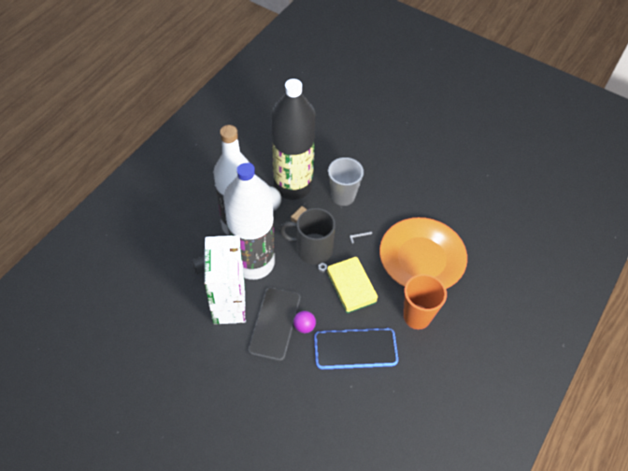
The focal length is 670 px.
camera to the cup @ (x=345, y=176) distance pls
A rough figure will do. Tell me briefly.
Roughly 1.5 m from the viewpoint.

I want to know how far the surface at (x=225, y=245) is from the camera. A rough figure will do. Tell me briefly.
Close to 1.3 m.

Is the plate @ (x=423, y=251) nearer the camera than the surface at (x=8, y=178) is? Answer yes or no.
yes

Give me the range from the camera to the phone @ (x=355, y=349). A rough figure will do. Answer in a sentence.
It's roughly 1.3 m from the lens.

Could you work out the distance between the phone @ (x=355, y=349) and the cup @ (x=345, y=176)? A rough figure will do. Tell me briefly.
Just about 0.4 m.

